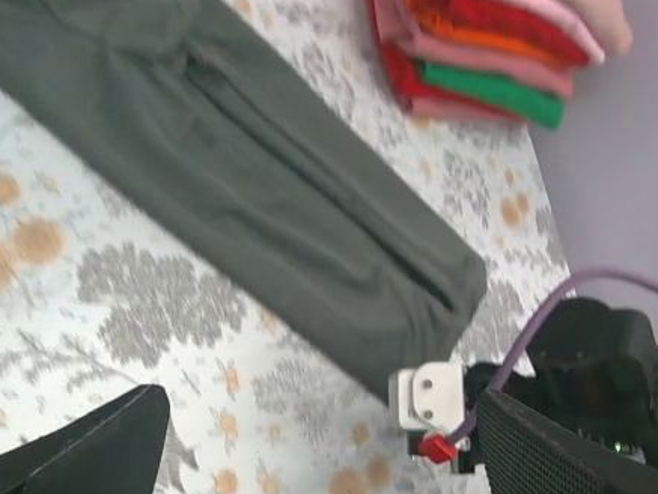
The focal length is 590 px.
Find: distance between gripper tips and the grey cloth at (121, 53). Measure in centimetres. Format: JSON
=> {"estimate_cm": 38.5}
